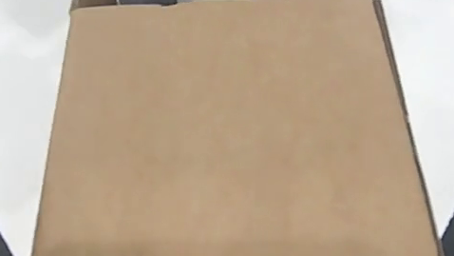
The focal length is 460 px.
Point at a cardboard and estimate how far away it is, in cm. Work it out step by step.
Position in the image: (234, 190)
Endpoints: (48, 152), (416, 161)
Apparent size = √((416 - 48)² + (161 - 152)²) = 368 px
Physical size ≈ 8.1 cm
Distance = focal length · physical size / apparent size = 460 · 8.1 / 368 = 10.1 cm
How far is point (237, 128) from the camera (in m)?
0.103
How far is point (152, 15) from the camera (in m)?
0.119
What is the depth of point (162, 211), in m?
0.096
